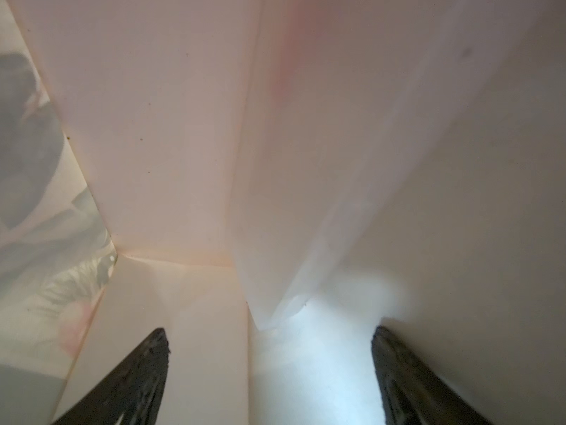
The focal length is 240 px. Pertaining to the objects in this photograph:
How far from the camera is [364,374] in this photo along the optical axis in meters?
0.11

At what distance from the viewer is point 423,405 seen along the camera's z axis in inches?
2.74

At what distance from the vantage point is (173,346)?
17.7 cm

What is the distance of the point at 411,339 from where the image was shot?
0.284ft

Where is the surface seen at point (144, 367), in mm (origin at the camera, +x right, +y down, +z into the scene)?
(-46, 48, 76)

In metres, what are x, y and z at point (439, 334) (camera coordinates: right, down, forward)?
(0.048, 0.035, 0.077)

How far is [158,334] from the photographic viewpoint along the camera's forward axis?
87 millimetres

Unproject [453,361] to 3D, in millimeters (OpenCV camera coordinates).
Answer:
(50, 41, 74)

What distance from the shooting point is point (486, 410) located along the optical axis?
0.224 ft

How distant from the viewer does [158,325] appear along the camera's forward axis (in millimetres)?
181

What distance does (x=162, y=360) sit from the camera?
0.09 metres

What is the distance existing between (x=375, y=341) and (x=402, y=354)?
0.02 meters

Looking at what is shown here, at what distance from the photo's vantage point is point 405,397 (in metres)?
0.08
